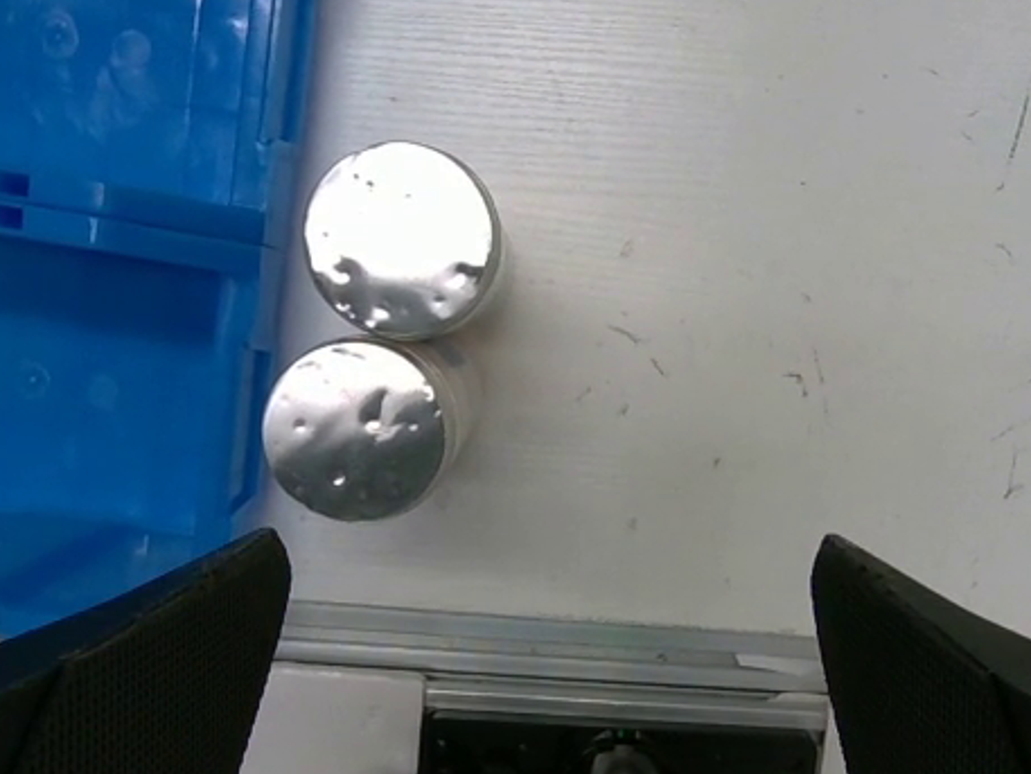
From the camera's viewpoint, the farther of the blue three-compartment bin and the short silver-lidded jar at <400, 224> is the blue three-compartment bin.
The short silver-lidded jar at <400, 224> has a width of 5.8 cm.
